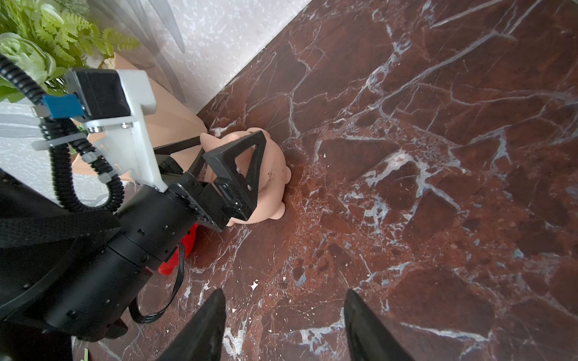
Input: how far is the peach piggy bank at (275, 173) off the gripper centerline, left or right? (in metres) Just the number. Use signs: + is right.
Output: -0.010
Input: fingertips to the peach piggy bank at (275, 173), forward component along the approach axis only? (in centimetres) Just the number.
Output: 16.5
